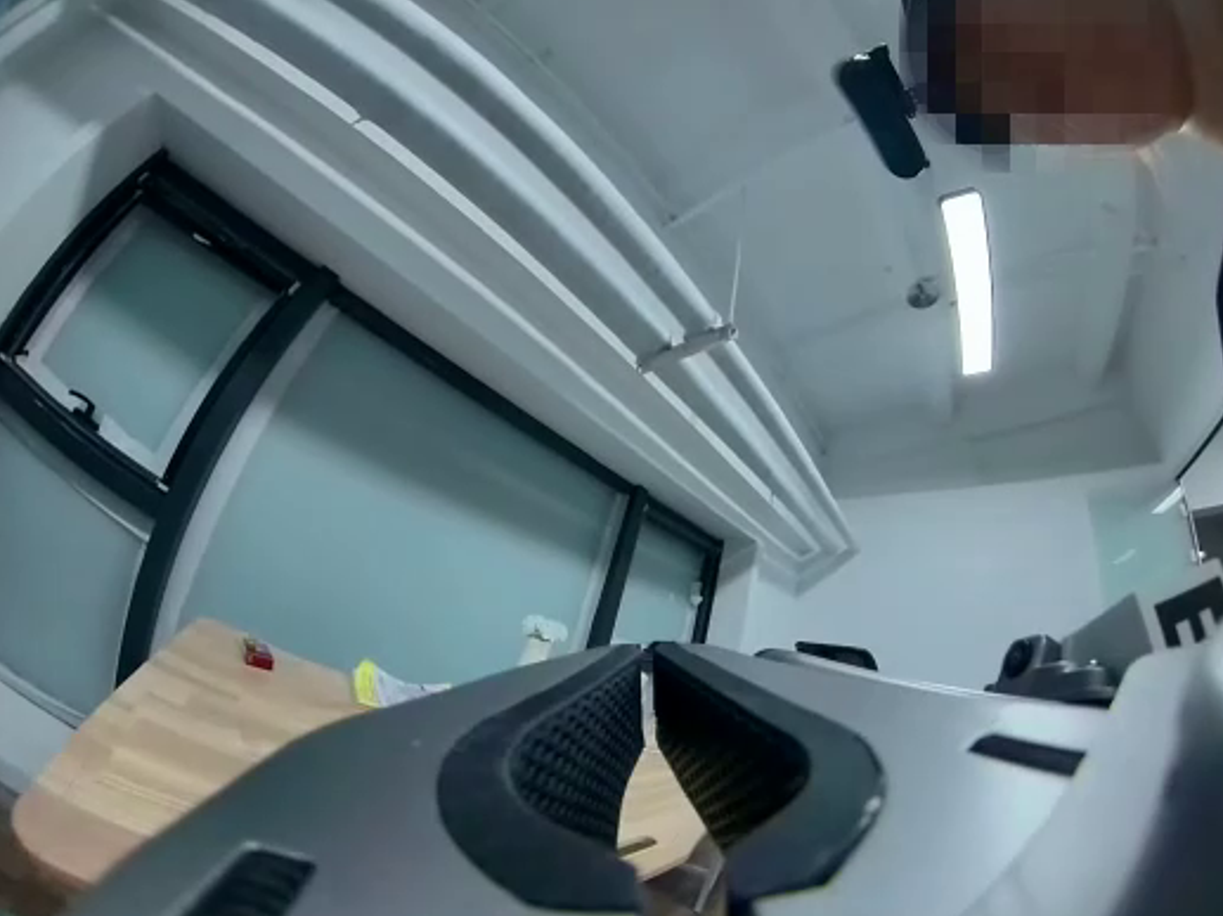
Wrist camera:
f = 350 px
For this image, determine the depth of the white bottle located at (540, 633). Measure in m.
0.845 m
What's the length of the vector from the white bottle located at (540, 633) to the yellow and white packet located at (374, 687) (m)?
0.413 m
